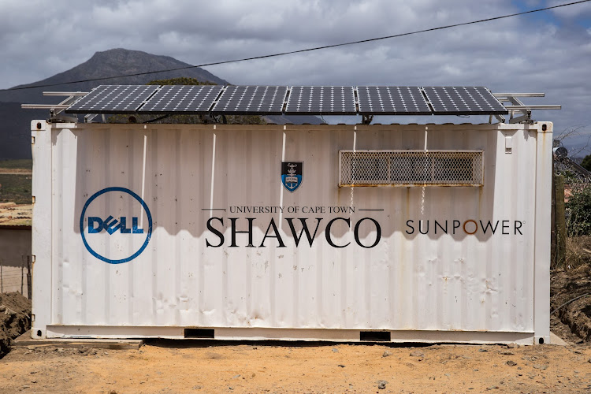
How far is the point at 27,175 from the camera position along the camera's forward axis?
2463 inches

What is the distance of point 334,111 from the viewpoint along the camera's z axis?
640cm

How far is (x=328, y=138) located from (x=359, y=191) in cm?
76

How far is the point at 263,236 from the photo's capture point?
22.6ft

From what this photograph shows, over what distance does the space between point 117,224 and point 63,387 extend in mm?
2044

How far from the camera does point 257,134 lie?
6.86 m

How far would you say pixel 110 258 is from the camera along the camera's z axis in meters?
6.92

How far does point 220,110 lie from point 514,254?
3.95 meters

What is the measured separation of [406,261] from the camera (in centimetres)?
684

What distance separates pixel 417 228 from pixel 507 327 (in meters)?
1.64

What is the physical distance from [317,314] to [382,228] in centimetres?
133

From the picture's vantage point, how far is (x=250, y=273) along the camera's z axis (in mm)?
6902

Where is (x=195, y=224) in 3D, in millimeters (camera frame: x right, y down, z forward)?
(-1243, 336, 6891)

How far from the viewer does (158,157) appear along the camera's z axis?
6887mm

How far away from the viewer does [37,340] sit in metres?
6.90

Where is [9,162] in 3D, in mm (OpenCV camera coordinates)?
(-40205, -4811, 78188)

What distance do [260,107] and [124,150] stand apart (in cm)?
180

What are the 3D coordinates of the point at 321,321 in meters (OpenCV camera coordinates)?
(0.32, 1.54, 6.89)
